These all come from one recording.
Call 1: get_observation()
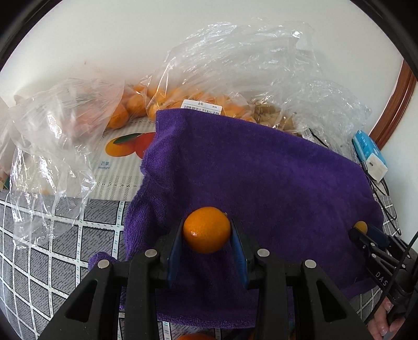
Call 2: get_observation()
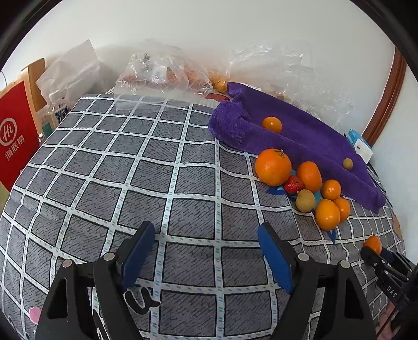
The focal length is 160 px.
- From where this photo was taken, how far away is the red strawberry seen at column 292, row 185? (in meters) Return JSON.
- {"value_m": 0.163}
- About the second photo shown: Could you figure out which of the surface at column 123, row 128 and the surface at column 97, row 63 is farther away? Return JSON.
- {"value": "surface at column 97, row 63"}
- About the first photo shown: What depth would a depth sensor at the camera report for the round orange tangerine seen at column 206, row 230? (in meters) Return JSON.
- {"value_m": 0.097}
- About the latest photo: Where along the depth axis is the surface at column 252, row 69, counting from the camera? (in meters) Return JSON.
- {"value_m": 0.337}
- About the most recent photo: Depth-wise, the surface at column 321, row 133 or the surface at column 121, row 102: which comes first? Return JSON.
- {"value": "surface at column 121, row 102"}
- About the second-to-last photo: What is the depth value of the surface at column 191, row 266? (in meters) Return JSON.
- {"value_m": 0.113}
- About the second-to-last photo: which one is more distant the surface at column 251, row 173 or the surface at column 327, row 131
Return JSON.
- {"value": "surface at column 327, row 131"}
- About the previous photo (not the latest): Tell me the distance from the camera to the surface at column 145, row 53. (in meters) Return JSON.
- {"value_m": 0.201}
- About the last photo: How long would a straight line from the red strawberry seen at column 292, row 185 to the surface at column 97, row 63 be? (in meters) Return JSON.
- {"value_m": 0.534}
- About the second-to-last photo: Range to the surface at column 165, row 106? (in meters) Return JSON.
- {"value_m": 0.203}
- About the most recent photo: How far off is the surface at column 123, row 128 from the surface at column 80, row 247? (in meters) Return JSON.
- {"value_m": 0.157}
